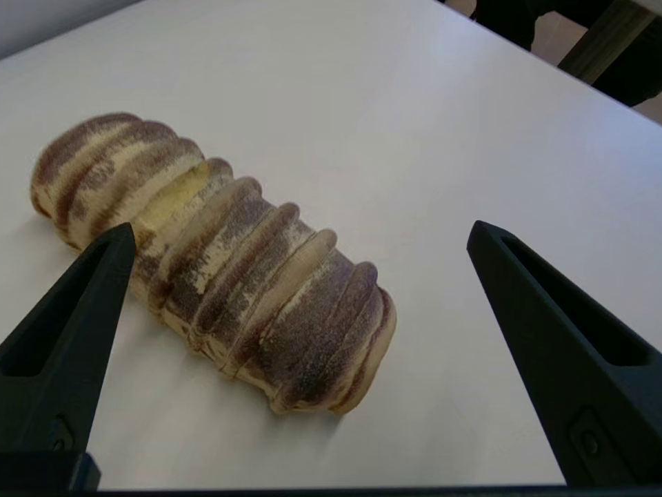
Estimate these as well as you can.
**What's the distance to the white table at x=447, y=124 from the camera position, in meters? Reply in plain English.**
From the lens, the white table at x=447, y=124 is about 0.297 meters away.

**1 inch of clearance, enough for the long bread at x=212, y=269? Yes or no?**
no

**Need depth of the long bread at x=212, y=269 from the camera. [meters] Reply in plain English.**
In this image, the depth of the long bread at x=212, y=269 is roughly 0.152 meters.

